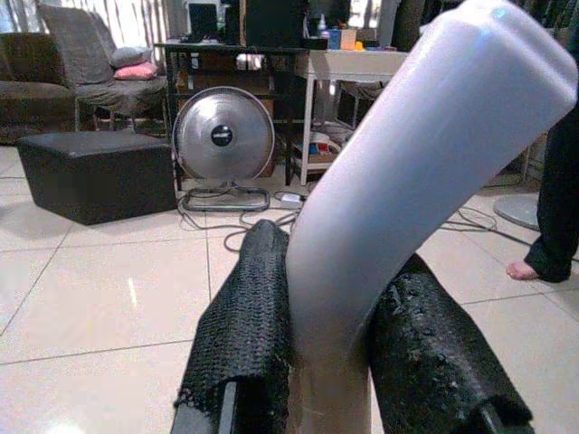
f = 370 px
Operator: Find the round silver fan. Give the pixel, then the depth in meters.
Robot: (x=223, y=136), 1.430 m
Operator: From the camera, how far is pixel (x=61, y=317) in meters? Tell me briefly.
Robot: Pixel (x=61, y=317) has a depth from the camera of 0.939 m.
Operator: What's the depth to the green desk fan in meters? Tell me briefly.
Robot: I can't see the green desk fan here.
